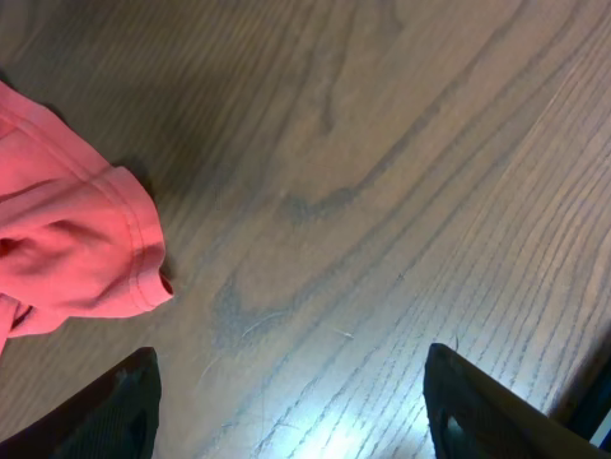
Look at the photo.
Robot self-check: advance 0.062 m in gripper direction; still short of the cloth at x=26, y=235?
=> yep
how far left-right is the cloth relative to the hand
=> left 0.14 m
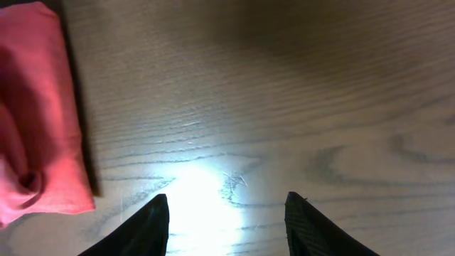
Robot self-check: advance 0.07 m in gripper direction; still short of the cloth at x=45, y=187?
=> yep
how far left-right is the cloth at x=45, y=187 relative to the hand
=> left 0.16 m
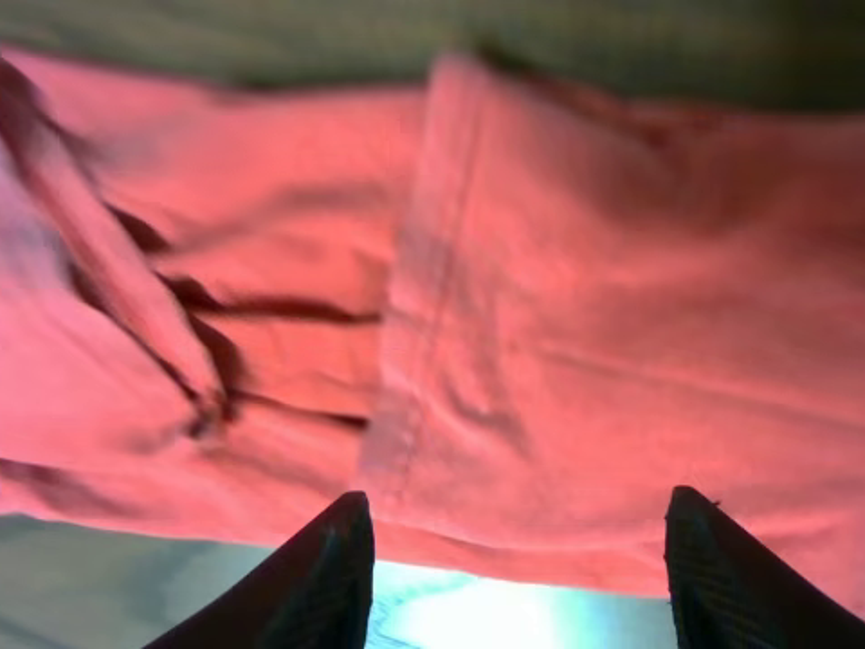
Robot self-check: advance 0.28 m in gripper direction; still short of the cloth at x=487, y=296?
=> nope
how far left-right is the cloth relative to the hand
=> left 0.01 m
